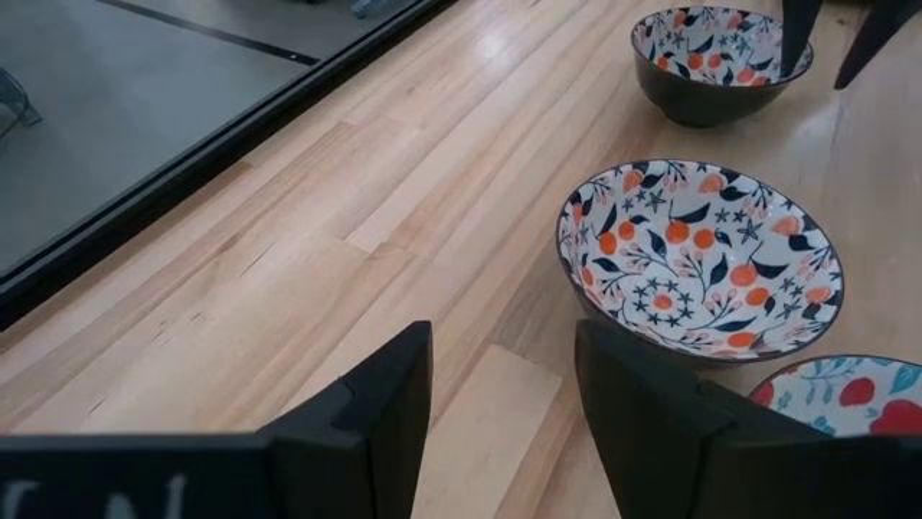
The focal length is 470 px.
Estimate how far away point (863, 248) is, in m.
0.274
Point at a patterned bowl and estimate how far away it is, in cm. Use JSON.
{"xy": [706, 48], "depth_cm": 37.5}
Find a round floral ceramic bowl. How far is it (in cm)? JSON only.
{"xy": [699, 260], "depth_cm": 25.5}
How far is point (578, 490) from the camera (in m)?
0.200
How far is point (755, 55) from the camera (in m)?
0.355
